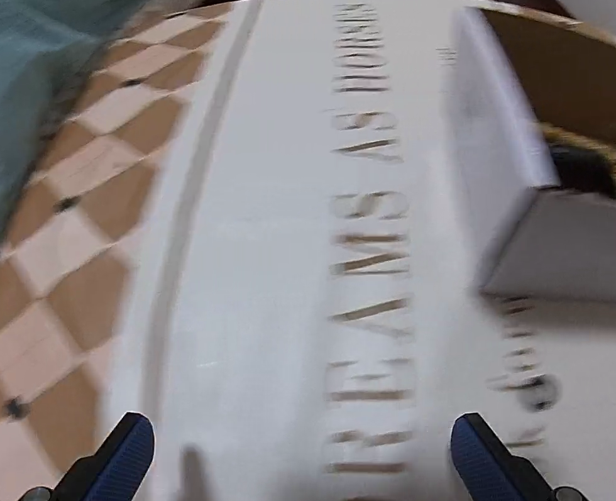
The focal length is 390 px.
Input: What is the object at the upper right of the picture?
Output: An open white box
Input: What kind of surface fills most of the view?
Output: It is a smooth white surface with large brown lettering printed on it.
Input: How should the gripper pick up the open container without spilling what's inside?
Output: Grip one of its upright walls gently, so the side doesn't crush, and keep it level while lifting.
Input: In this picture, how far from the camera is the box at (612, 256)?
Output: 10.5cm
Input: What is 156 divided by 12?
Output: 13
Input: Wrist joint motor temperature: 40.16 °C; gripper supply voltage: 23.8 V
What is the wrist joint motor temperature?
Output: The wrist joint motor temperature is 40.16 °C.
